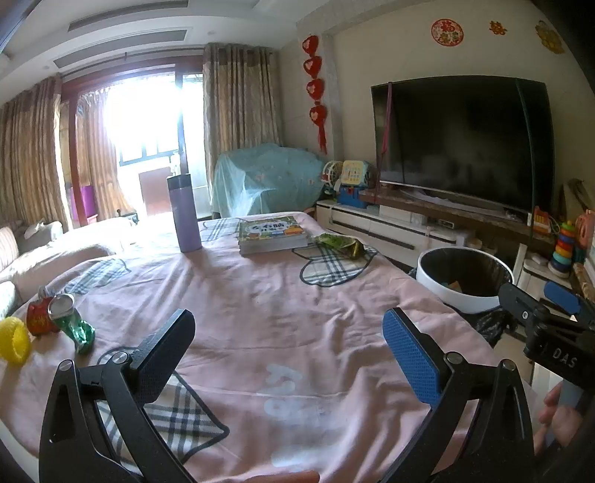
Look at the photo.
- nearer the camera, the point at (297, 112) or the TV seen at (457, 138): The TV seen at (457, 138)
- the purple flask seen at (184, 214) depth: 20.6 inches
- nearer the camera, the point at (173, 172) or the green snack wrapper seen at (339, 243): The green snack wrapper seen at (339, 243)
- distance the white-rimmed bin seen at (465, 277) to the purple flask seen at (184, 214): 26.3 inches
- how much farther the point at (395, 206) is than the pink tablecloth seen at (260, 316): 36.1 inches
- the white-rimmed bin seen at (465, 277) camera depth: 15.0 inches
